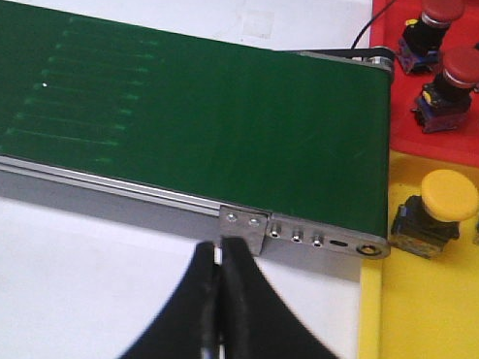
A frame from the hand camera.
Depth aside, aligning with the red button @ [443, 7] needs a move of 19 cm right and 4 cm up.
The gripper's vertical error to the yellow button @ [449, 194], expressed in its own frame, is 7 cm down.
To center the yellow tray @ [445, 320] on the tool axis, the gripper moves 16 cm right and 17 cm down.
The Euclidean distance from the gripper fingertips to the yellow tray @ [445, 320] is 30 cm.
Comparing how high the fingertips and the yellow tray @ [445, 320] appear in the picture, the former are higher.
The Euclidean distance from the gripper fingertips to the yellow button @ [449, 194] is 25 cm.
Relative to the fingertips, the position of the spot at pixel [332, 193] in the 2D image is higher.
